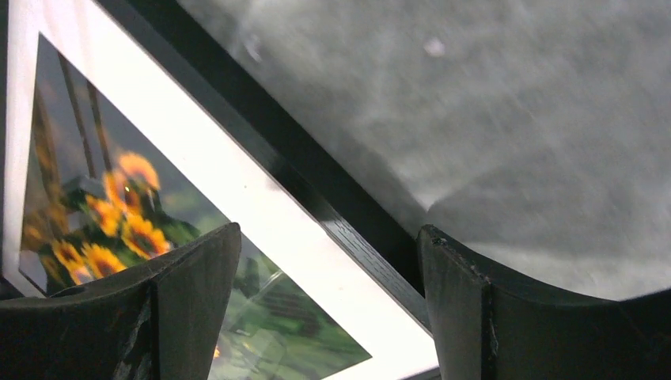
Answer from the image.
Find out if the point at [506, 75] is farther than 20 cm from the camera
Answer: nope
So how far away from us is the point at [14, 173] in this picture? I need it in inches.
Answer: roughly 11 in
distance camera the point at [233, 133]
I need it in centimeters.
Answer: roughly 16 cm
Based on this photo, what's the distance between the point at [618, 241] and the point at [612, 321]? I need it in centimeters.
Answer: roughly 10 cm
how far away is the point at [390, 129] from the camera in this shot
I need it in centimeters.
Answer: roughly 14 cm
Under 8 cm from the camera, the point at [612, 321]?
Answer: yep
